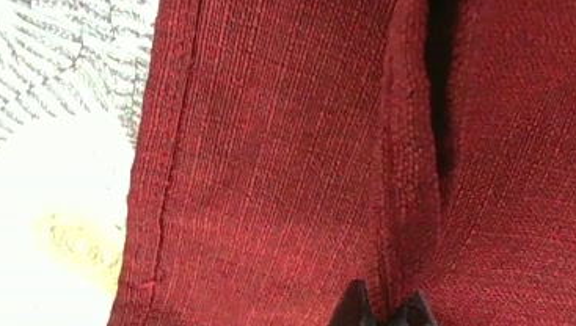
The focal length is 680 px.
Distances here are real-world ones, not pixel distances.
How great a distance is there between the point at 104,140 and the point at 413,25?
8.9cm

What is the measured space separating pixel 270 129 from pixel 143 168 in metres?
0.037

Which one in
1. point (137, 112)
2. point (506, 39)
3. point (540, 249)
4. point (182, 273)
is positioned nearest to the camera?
point (506, 39)

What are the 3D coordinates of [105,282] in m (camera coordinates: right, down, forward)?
(-0.055, 0.037, 0.215)

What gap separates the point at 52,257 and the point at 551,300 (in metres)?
0.146

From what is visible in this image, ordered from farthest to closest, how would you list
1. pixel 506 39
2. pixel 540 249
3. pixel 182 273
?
pixel 182 273 > pixel 540 249 > pixel 506 39

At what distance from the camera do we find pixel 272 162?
0.163 m

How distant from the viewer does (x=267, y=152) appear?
0.162 m

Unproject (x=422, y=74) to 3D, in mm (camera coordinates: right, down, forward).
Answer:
(27, -17, 134)

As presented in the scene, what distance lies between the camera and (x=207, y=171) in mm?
170

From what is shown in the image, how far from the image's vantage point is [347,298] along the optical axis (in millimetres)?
124

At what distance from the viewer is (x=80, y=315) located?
229mm

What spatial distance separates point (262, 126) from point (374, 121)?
26 millimetres

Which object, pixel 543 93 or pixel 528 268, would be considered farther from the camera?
pixel 528 268

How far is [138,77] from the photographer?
16.6 cm

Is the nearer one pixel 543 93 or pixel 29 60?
pixel 543 93

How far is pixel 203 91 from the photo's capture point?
0.158 meters

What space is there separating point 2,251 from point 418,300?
147mm

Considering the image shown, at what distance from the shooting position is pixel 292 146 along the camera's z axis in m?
0.160

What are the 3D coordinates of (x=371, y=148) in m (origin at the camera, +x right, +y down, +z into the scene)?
(0.019, -0.003, 0.152)

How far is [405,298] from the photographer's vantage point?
0.417 feet

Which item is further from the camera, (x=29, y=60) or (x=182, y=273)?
(x=182, y=273)
